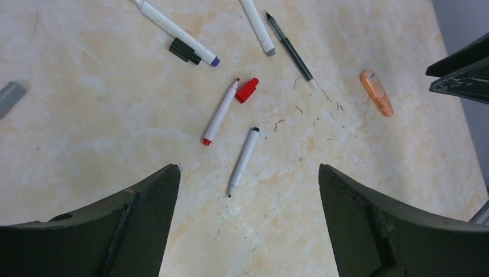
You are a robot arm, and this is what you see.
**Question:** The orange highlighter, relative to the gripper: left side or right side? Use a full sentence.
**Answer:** To grasp the orange highlighter, the jaws have to slide right.

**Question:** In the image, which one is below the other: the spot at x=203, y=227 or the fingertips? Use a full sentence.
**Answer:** In the image, the spot at x=203, y=227 is below the fingertips.

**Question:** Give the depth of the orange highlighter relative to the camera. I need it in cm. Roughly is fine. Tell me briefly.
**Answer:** The scene depth at the orange highlighter is 38 centimetres.

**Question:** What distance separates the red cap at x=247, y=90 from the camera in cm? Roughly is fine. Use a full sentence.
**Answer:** Relative to the camera, the red cap at x=247, y=90 sits at a depth of 29 centimetres.

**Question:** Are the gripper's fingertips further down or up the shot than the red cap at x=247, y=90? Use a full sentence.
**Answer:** In the shot, the gripper's fingertips appear further down.

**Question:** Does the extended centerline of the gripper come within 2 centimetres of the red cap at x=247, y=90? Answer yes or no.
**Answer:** no

